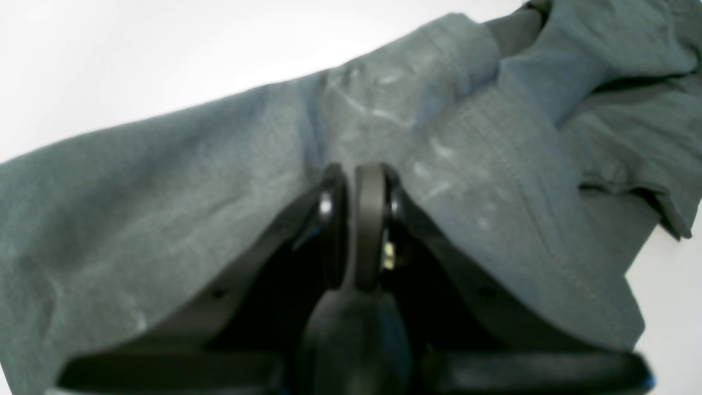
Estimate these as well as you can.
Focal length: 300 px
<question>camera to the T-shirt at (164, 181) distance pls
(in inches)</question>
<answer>Roughly 5.0 inches</answer>
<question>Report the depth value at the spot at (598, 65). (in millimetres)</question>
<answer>Roughly 162 millimetres</answer>
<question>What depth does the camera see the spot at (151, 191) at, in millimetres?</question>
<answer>Roughly 125 millimetres</answer>
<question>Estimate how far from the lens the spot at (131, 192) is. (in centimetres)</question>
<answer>Roughly 12.2 centimetres</answer>
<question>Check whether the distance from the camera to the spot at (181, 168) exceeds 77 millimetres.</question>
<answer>Yes</answer>
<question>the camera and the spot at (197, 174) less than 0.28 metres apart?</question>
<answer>Yes</answer>
